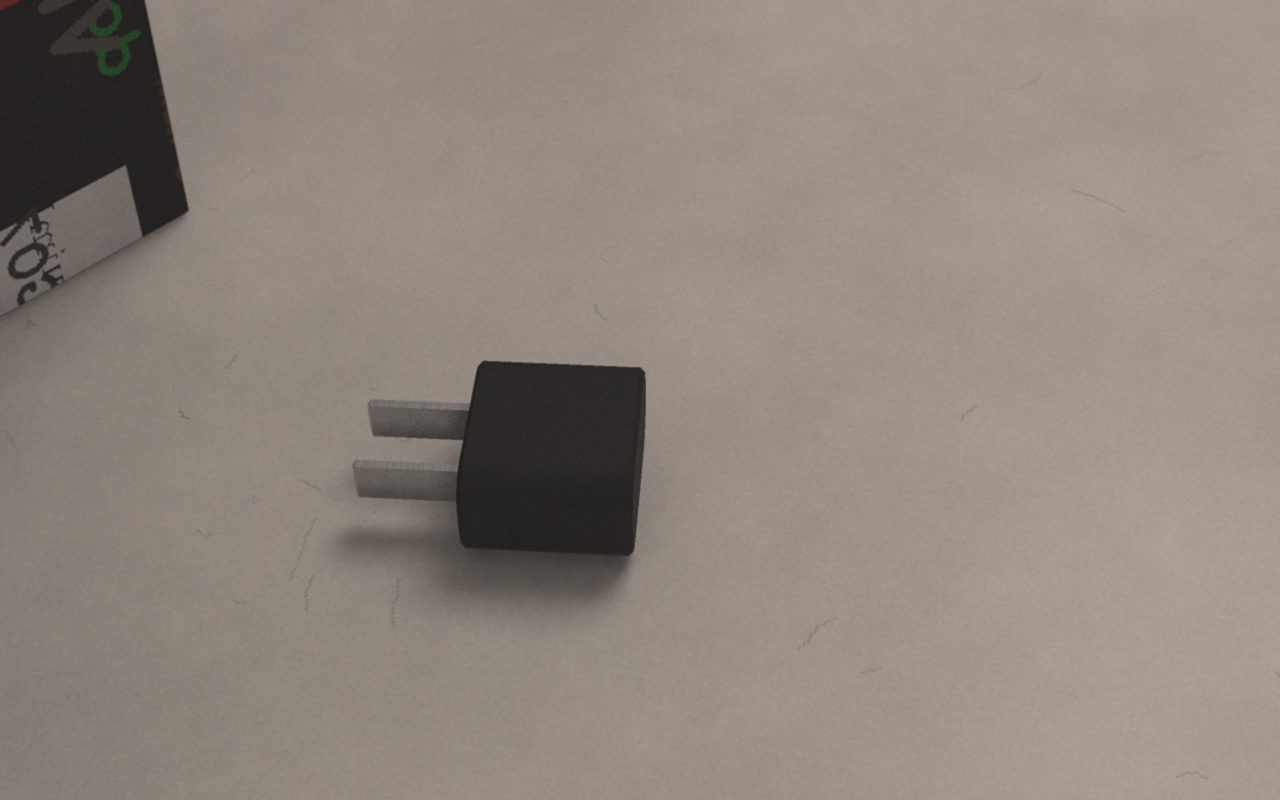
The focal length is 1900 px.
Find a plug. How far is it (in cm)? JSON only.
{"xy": [527, 457], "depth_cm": 26.8}
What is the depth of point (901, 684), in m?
0.26
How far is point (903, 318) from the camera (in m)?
0.31
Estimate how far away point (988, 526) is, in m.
0.28
